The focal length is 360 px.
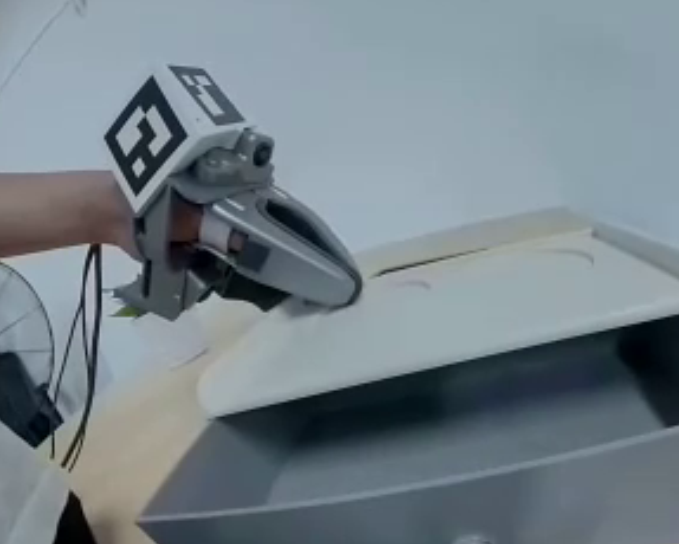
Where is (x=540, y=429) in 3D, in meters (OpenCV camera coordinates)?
(0.093, 0.073, 0.139)

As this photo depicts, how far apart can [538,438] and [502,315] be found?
0.062 m

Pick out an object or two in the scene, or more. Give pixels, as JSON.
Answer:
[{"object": "grey drawer", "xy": [505, 460]}]

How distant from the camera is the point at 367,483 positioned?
153mm

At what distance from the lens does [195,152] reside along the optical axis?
22.9 centimetres

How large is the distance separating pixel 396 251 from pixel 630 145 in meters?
0.693

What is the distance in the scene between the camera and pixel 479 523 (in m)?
0.084

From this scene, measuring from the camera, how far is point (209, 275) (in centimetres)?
28.1

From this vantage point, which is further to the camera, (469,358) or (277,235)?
(277,235)

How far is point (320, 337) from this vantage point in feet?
0.660

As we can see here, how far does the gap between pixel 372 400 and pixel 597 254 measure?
0.556 feet

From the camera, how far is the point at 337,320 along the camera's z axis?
0.221 metres

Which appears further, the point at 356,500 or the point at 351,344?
the point at 351,344

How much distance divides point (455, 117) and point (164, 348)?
2.734 feet

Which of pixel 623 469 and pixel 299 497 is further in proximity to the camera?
pixel 299 497

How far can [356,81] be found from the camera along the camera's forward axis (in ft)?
3.239

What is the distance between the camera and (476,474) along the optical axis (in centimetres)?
8.3

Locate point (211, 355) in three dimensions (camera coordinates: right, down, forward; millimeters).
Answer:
(-201, 120, 572)
